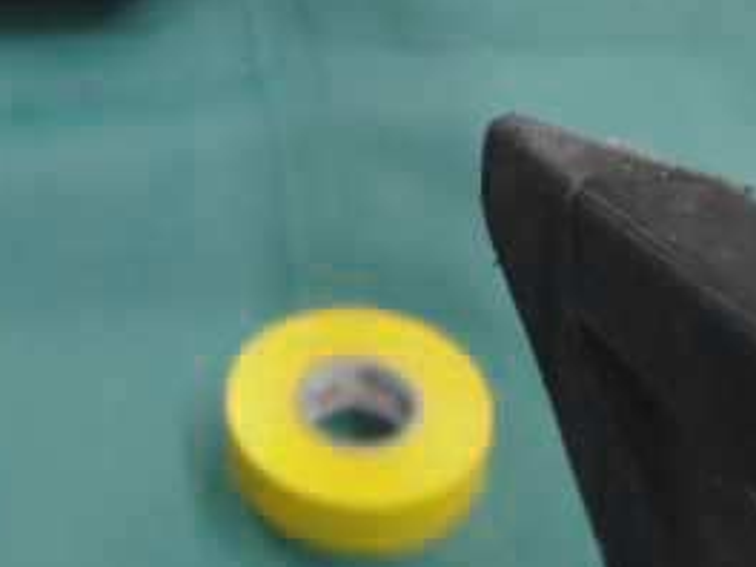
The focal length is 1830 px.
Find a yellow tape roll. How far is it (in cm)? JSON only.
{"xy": [356, 408], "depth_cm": 53.3}
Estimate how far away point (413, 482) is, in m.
0.499
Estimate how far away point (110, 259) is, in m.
0.588
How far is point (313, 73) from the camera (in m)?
0.666
